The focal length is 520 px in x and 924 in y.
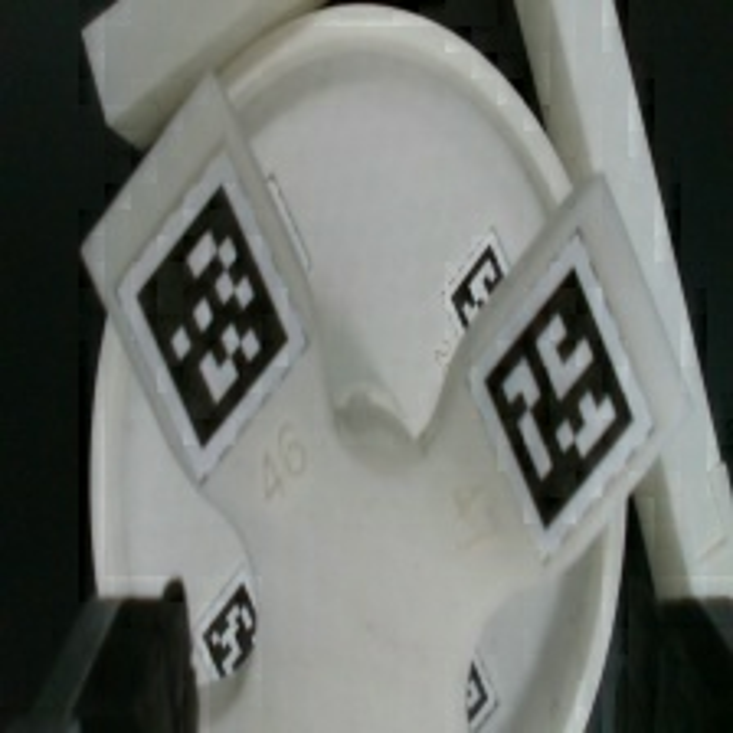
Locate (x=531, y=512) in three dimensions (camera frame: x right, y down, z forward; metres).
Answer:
(0.029, 0.015, 0.094)

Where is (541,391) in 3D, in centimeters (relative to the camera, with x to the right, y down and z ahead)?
(3.1, 0.3, 9.3)

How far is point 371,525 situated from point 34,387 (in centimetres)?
17.3

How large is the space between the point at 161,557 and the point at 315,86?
11.9cm

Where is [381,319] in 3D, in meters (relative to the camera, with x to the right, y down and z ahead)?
(0.004, -0.009, 0.205)

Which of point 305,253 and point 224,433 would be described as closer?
point 224,433

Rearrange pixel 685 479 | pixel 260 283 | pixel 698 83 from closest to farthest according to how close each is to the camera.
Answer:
pixel 260 283
pixel 685 479
pixel 698 83

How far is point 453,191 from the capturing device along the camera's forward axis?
20.5 centimetres

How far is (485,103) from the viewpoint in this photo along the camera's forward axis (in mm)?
196

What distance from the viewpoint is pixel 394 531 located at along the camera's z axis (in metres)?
0.094

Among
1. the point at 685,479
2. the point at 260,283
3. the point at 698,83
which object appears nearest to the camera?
the point at 260,283

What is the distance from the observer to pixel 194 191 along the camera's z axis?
0.090 metres

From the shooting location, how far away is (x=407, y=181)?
204mm

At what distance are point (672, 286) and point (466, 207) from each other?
0.246 ft

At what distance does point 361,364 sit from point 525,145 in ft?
0.256

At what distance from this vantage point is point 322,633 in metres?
0.094

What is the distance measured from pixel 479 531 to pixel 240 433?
0.145 feet

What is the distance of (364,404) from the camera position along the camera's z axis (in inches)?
8.09

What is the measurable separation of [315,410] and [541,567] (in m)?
0.044

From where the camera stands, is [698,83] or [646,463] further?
[698,83]

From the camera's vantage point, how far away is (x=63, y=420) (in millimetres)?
205

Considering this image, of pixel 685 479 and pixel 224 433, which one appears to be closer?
pixel 224 433

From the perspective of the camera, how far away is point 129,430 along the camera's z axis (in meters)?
0.197
